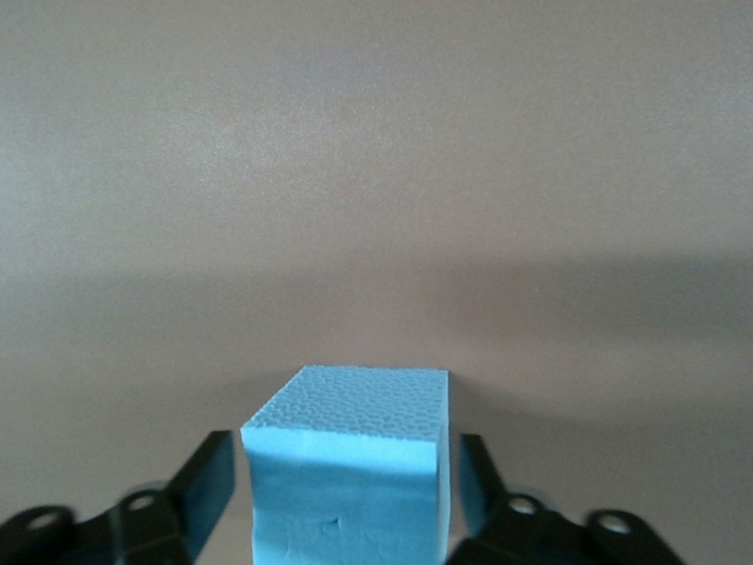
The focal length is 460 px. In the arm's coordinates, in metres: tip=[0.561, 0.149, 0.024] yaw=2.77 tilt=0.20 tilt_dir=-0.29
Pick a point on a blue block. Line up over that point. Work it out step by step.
Blue block: pixel (347, 471)
Going straight down, the gripper lands at: (349, 450)
Offset right in the picture: about 0.008 m
Offset up in the picture: about 0.011 m (measured parallel to the ground, though from here the point appears below the landing spot)
Picture right, in the arm's axes = (cos(yaw), sin(yaw)) = (cos(2.77), sin(2.77)) = (-0.932, 0.363)
Picture up, in the arm's axes = (-sin(yaw), cos(yaw)) = (-0.363, -0.932)
Move = offset right * picture right + offset up * picture up = 0.008 * (-0.932, 0.363) + 0.011 * (-0.363, -0.932) = (-0.011, -0.007) m
New position = tip + move = (0.561, 0.149) + (-0.011, -0.007) = (0.550, 0.142) m
Distance to move = sqrt((-0.011)^2 + (-0.007)^2) = 0.013 m
Lined up before the move (within 0.02 m)? 0.013 < 0.02, so yes
